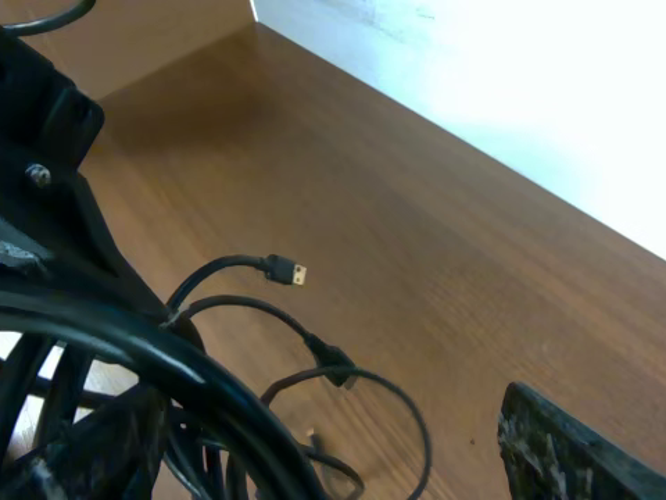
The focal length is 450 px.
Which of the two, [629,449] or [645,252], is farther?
[645,252]

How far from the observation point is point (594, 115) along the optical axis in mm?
518

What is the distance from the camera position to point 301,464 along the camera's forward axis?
0.100m

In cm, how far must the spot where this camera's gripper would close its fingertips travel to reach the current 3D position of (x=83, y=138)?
12.7

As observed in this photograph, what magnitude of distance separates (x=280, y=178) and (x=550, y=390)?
47.2 cm

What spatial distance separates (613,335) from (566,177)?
21.5cm

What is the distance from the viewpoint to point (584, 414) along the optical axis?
45.6cm

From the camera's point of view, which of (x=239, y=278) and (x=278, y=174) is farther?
(x=278, y=174)

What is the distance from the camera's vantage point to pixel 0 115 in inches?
5.37

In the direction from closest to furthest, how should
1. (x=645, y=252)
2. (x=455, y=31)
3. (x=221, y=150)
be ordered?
1. (x=645, y=252)
2. (x=455, y=31)
3. (x=221, y=150)

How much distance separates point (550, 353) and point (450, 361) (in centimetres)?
11.0

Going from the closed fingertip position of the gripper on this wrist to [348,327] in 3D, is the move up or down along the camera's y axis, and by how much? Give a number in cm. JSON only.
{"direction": "down", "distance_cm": 5.8}

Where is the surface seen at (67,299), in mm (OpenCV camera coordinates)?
(-57, 11, 96)

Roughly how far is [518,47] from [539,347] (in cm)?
35.9

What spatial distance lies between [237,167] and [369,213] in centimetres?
24.2

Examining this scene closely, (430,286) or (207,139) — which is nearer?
(430,286)

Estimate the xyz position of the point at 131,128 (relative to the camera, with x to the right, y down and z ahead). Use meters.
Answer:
(-0.378, -0.227, 0.838)

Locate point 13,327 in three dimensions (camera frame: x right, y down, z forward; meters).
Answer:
(-0.069, 0.016, 0.096)

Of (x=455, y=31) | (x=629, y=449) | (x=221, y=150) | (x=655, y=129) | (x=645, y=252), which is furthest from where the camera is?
(x=221, y=150)

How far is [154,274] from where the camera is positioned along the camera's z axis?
0.625m

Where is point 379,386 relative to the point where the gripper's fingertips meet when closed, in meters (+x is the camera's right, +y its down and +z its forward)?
(0.051, 0.116, 0.402)

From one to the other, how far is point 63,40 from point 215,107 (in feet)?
0.982

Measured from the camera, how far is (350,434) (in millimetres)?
471

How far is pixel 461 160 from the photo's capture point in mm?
691

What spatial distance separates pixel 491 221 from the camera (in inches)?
24.21

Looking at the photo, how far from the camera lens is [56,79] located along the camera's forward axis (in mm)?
144

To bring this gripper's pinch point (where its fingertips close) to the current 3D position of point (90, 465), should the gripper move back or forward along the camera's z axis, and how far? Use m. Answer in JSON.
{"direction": "back", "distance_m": 0.028}
